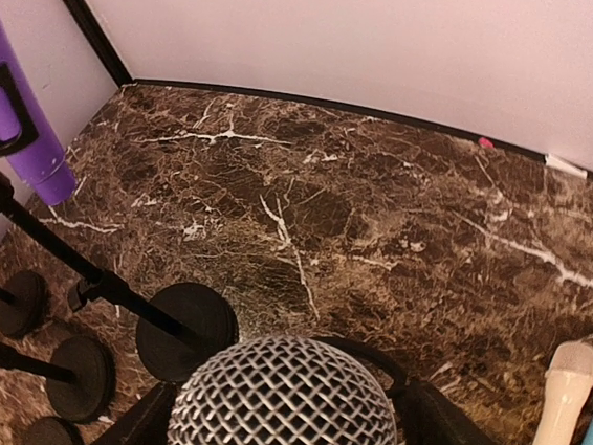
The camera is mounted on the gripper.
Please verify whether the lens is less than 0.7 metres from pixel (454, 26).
yes
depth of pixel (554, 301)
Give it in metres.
It's about 0.295 metres away.
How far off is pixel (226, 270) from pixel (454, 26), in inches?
I get 14.8 inches.
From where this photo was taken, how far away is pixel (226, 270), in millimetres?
391 millimetres or so.
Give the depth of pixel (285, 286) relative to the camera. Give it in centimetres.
The depth is 36.8 centimetres.
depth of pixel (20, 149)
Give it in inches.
It's roughly 5.6 inches from the lens.
